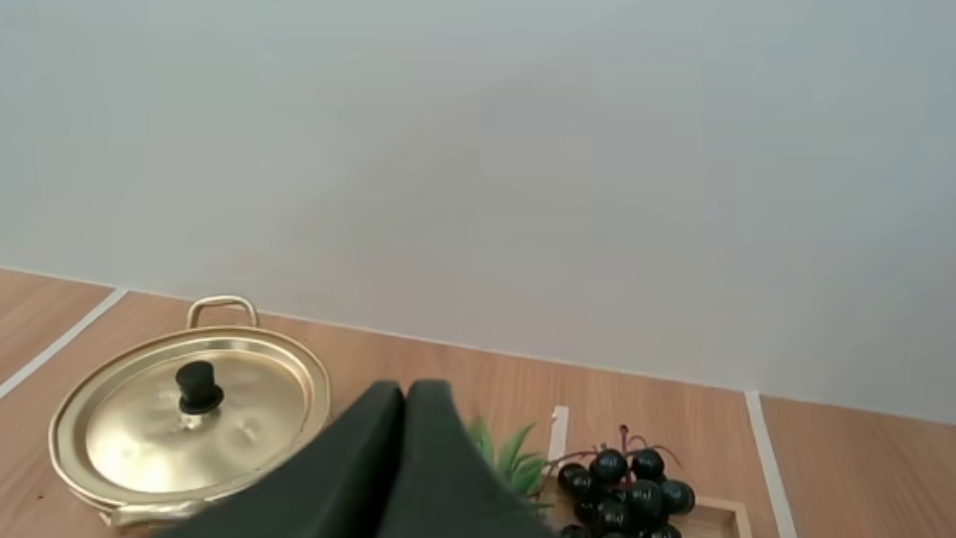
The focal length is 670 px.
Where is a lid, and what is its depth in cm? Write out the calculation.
Location: (194, 412)
Edges: (79, 493), (296, 342)
Size in pixels = sqrt((296 - 79)^2 + (493 - 342)^2) = 264 px
Actual size: about 16.6 cm
Distance from the camera = focal length * actual size / size in pixels = 670 * 16.6 / 264 = 42.1 cm
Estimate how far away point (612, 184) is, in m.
0.533
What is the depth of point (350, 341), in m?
0.628
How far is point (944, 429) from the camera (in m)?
0.566
